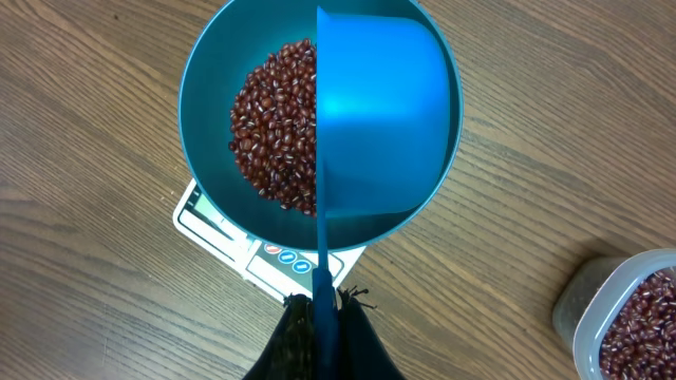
1. What's the camera's distance to the surface at (x=52, y=93) in centimetres?
31.4
2. Which one's nearer, the surface at (x=204, y=181) or the surface at (x=643, y=177)?
surface at (x=204, y=181)
3. What is the depth value of the surface at (x=639, y=331) in centimetres?
26.6
4. Distance of the surface at (x=492, y=120) from the lens in centimetres?
29.2
5. What is the true 3D distance from the surface at (x=624, y=267) to the surface at (x=52, y=93) in centimetres?
48.3
6. Which would the camera see as farther away: the surface at (x=624, y=267) or the surface at (x=669, y=156)?
surface at (x=669, y=156)
7. How long would a straight line from the surface at (x=669, y=156) to the surface at (x=639, y=331) be in centimetres?
14.6
